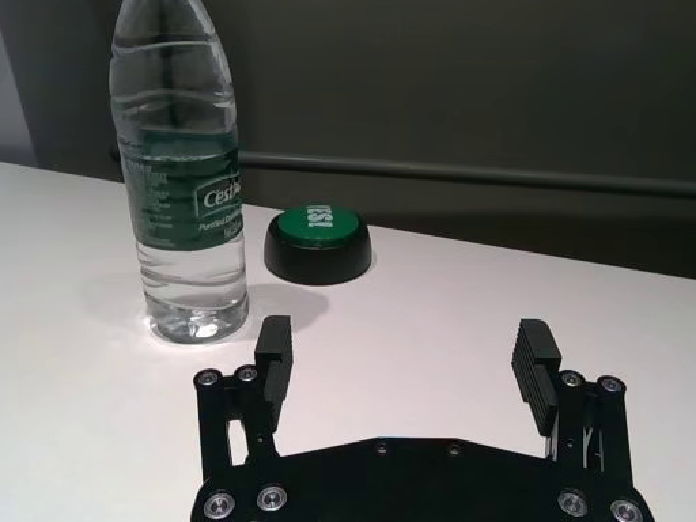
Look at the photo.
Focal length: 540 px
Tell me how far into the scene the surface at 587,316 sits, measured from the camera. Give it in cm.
38 centimeters
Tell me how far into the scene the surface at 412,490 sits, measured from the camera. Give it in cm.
10 centimeters
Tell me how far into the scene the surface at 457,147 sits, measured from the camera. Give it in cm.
94 centimeters
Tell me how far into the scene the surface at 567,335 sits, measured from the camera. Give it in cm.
36 centimeters
